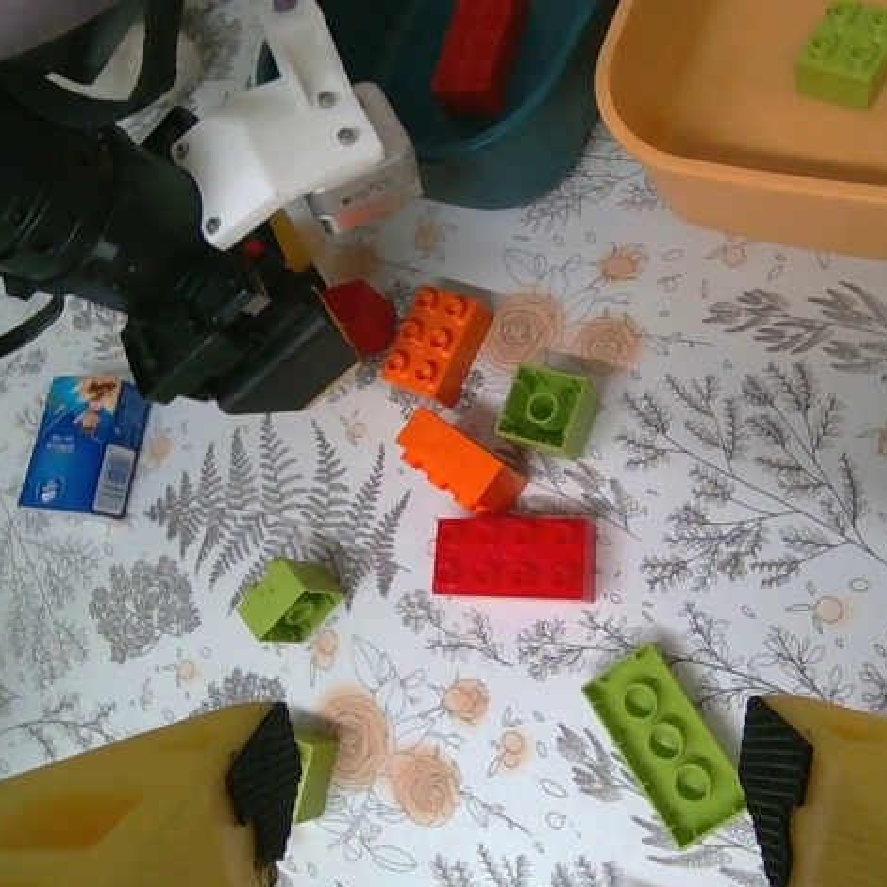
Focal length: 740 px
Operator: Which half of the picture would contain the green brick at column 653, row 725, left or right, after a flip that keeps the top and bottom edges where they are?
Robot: Left
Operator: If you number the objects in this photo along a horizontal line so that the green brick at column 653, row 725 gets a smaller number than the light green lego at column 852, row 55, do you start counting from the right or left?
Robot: Left
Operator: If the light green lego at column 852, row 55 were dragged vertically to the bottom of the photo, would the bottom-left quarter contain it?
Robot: No
